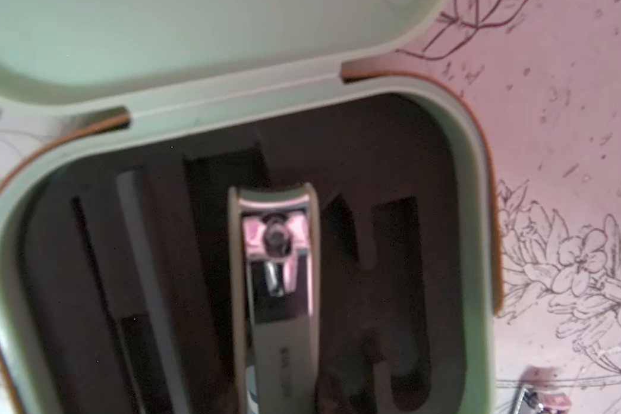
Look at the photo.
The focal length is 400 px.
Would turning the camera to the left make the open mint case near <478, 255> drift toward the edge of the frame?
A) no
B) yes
B
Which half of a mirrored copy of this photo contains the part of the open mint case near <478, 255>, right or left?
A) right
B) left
B
